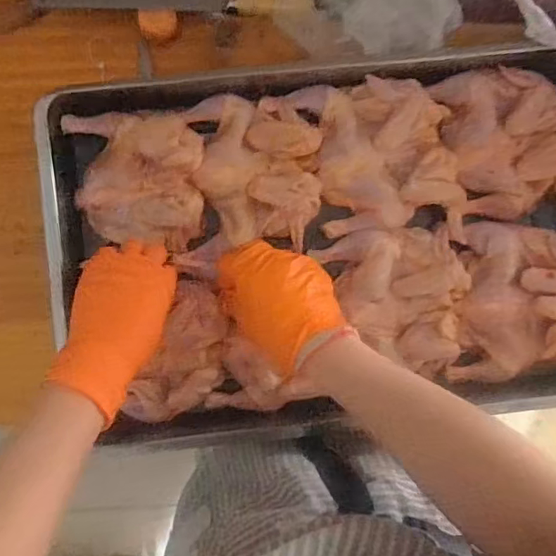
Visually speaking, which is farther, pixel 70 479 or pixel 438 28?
pixel 438 28

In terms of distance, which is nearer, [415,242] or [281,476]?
[281,476]

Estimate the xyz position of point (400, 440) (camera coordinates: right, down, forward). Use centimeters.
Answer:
(9.1, 12.1, 41.1)

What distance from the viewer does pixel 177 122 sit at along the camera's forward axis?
0.566 metres

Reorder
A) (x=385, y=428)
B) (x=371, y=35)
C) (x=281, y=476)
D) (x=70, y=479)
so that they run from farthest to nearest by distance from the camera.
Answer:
(x=371, y=35), (x=281, y=476), (x=385, y=428), (x=70, y=479)

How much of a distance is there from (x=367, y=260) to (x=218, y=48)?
29.6 cm

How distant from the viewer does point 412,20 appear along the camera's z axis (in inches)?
21.94

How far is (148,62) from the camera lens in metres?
0.650

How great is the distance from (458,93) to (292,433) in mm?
417

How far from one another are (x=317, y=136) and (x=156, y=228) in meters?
0.200

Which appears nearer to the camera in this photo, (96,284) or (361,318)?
(96,284)

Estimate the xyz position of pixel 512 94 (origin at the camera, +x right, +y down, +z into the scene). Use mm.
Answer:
(251, -197, 582)

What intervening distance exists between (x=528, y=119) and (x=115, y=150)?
443 mm

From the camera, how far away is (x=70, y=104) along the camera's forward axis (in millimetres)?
545

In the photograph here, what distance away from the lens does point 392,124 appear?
57.5 centimetres

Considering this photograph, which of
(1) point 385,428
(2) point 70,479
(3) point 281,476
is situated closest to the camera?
(2) point 70,479

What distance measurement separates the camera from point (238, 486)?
582 millimetres

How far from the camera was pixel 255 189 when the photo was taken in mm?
570

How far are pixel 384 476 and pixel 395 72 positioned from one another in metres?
0.413

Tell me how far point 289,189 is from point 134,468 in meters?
1.171

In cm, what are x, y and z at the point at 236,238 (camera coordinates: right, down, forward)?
(-4.6, -4.4, 57.6)

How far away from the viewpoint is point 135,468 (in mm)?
1472

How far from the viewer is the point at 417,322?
59.7 cm
